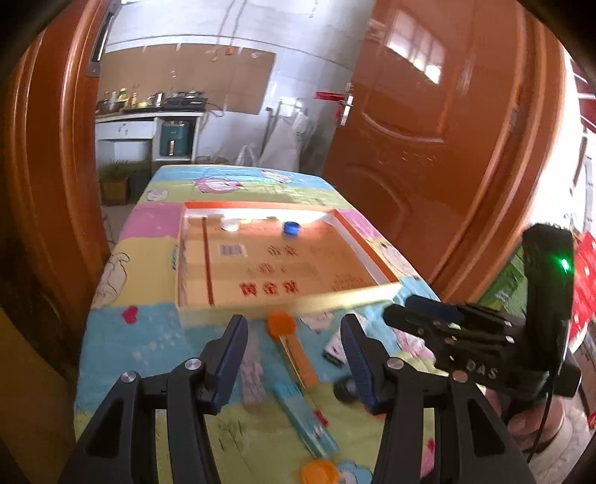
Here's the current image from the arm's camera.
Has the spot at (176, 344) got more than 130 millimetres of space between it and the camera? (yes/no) yes
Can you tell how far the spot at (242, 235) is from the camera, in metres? 0.354
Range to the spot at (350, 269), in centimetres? 36.3
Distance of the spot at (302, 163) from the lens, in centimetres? 169.0
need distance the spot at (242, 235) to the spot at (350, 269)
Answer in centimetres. 18.0
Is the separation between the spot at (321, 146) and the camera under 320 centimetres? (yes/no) yes
